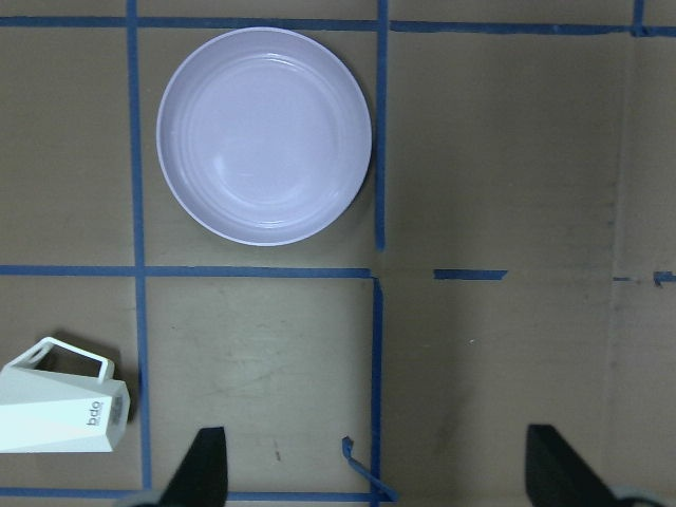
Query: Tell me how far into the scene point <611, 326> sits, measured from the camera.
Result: It's about 50.2 cm away.
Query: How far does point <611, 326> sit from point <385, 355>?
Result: The distance is about 23.4 cm.
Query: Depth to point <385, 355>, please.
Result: Roughly 50.3 cm from the viewpoint.
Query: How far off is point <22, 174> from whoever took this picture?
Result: 48.1 cm, roughly.
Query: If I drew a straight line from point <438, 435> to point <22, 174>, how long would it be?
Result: About 49.7 cm apart.
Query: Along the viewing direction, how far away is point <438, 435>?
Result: I'd estimate 51.2 cm.
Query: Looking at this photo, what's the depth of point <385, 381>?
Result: About 50.6 cm.
